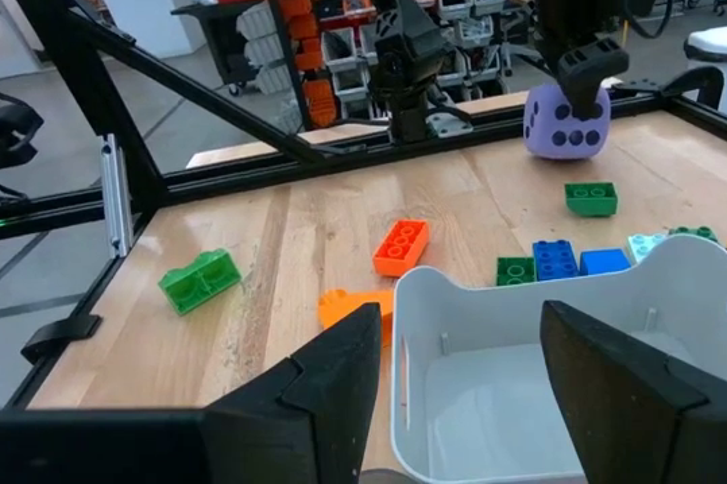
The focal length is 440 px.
Input: In image pixel coordinates, with x growing rightward, does the purple die @ 560,138 have a larger x value than the green brick @ 192,283?
A. yes
B. no
Output: A. yes
Input: Approaching the green brick @ 192,283 to sweep it over to the purple die @ 560,138: come at it from the left or right, in camera terms?
A. right
B. left
Output: B. left
